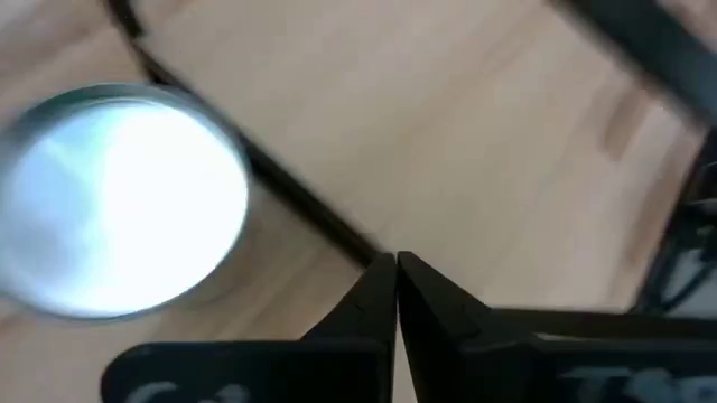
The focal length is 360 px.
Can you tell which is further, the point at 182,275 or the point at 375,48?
the point at 375,48

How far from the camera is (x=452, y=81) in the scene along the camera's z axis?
213mm

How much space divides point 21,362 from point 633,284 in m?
0.354

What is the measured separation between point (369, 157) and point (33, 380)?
0.195 meters

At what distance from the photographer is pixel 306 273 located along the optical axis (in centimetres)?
19.8

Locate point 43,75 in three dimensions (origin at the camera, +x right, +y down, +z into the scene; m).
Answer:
(-0.175, -0.071, 0.197)

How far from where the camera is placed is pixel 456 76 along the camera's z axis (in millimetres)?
215

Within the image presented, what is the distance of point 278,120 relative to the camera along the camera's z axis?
18.1 cm

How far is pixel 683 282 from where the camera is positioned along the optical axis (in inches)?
9.85

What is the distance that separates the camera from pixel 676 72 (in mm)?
304

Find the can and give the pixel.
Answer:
[123, 202]

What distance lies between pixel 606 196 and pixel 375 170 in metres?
0.181

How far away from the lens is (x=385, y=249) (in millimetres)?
181

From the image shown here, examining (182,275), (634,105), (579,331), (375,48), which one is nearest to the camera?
(182,275)

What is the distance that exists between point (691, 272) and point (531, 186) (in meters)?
0.146

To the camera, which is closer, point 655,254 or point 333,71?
point 333,71

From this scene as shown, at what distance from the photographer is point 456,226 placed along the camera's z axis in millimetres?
193

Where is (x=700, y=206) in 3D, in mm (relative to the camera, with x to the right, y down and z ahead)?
(247, 1, 262)
